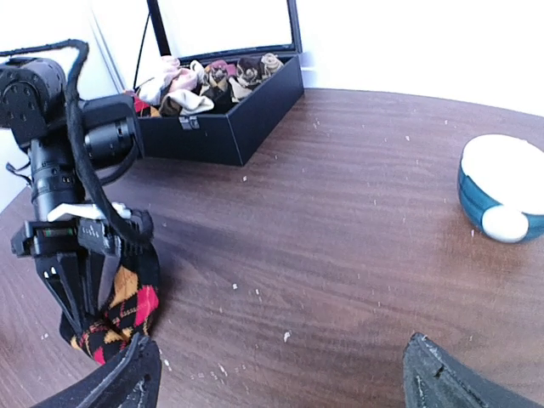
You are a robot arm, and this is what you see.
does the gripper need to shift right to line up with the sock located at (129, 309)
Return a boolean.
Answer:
false
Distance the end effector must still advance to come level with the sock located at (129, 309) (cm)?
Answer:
10.7 cm more.
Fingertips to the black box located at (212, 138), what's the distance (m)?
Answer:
The gap is 0.313 m.
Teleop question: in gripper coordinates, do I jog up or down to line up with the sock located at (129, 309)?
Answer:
Move the gripper down.
